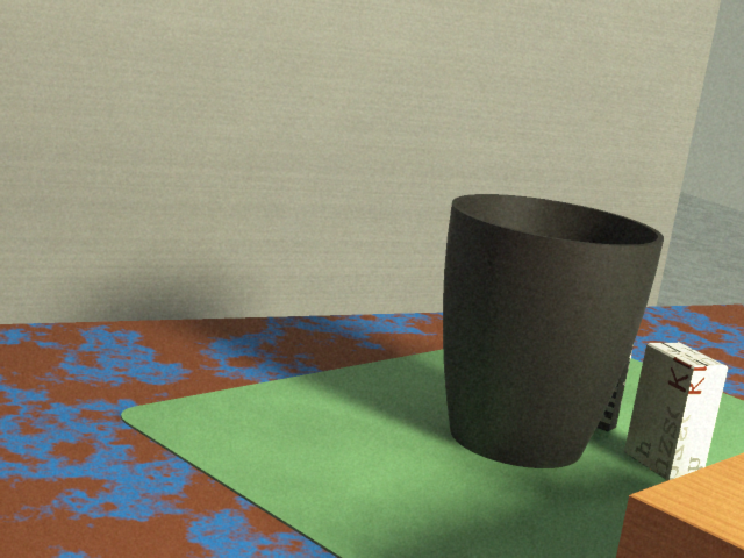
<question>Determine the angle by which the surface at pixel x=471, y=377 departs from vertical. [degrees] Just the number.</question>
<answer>11</answer>
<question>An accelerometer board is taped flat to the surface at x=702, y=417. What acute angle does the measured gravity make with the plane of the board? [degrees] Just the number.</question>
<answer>0</answer>
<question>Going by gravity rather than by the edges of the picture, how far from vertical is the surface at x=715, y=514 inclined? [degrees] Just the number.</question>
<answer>90</answer>
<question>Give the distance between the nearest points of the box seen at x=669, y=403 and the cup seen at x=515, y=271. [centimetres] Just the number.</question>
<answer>0.9</answer>
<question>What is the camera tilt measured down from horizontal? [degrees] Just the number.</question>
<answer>14</answer>
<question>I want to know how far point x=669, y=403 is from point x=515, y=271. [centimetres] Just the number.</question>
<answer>10.1</answer>
